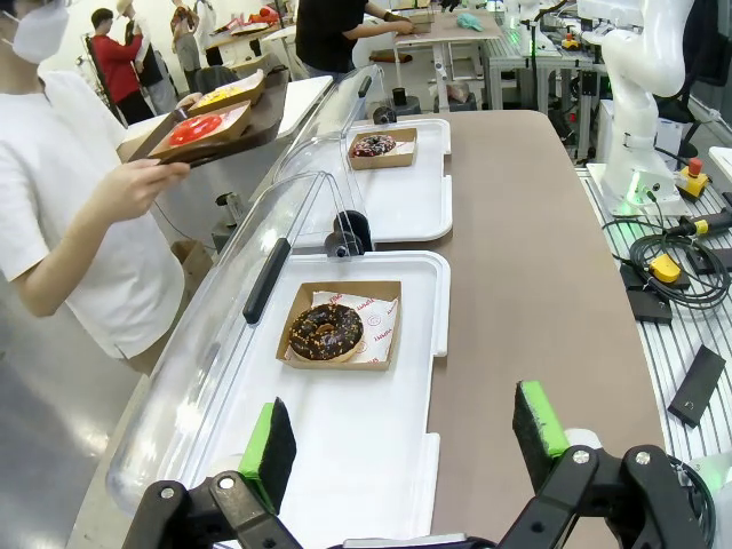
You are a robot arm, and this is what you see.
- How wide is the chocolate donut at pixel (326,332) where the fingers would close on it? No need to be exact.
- 9 centimeters
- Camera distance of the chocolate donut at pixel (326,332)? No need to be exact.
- 51 centimeters
